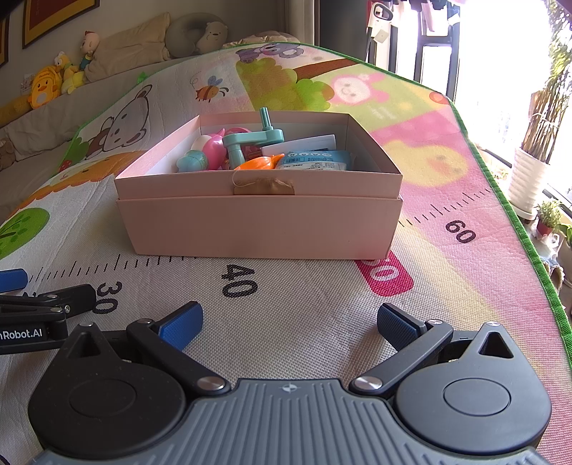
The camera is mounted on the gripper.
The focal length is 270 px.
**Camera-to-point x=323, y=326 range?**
~14.8 centimeters.

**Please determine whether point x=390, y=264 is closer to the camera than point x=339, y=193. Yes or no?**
No.

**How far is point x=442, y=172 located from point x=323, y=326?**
~25.6 centimeters.

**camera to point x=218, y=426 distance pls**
~4.2 centimeters.

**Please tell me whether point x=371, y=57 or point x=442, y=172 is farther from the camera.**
Point x=371, y=57.

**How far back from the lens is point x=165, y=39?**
~90.0 centimeters.

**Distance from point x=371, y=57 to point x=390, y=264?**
~376.2 centimeters.

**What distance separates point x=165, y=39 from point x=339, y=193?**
~135.1 centimeters.

